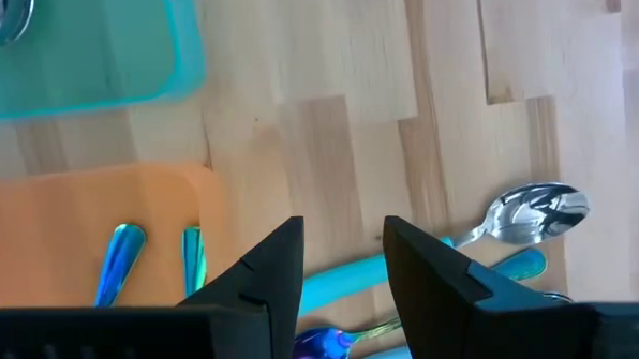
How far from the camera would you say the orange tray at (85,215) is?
about 22.0 cm
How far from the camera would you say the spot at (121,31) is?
about 20.6 cm
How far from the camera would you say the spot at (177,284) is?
about 22.7 cm
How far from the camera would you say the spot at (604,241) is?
about 23.0 cm
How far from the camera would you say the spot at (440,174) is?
about 22.2 cm
